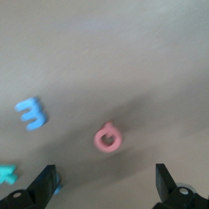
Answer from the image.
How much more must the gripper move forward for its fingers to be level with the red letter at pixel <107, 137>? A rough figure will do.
54 millimetres
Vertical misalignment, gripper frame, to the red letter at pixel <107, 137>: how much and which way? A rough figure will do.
12 millimetres up
